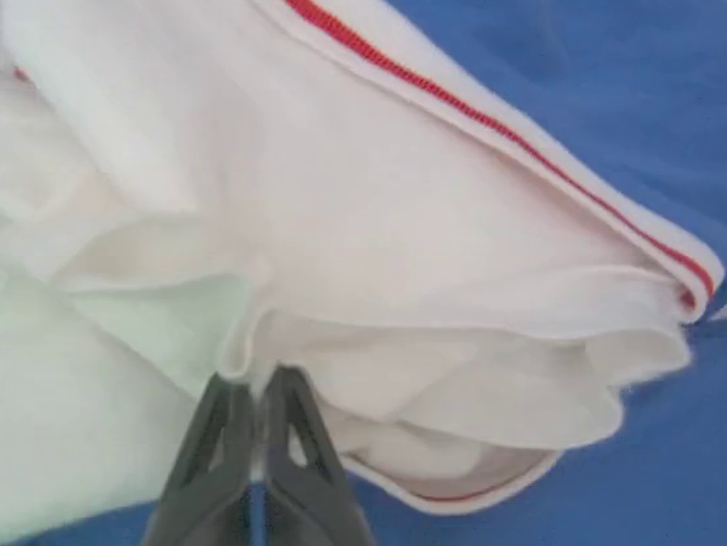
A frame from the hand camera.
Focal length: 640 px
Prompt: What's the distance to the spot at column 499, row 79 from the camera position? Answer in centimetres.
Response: Around 15.0 cm.

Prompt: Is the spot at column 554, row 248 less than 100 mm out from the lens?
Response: No

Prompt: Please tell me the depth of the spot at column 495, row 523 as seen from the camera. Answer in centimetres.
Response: It's about 15.6 cm away.

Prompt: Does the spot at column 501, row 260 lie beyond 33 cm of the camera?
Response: No

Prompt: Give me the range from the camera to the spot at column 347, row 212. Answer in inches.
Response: It's about 4.9 in away.

